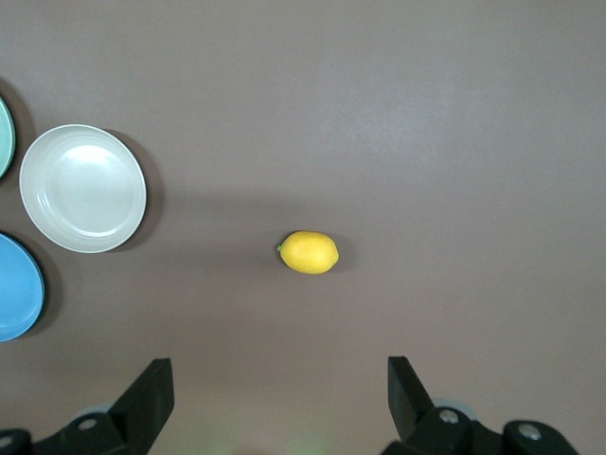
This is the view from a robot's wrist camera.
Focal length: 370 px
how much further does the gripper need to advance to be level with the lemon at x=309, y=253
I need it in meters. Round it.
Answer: 0.37 m from the fingertips.
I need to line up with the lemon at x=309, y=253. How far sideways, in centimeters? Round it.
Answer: For the lemon at x=309, y=253: 2 cm right.
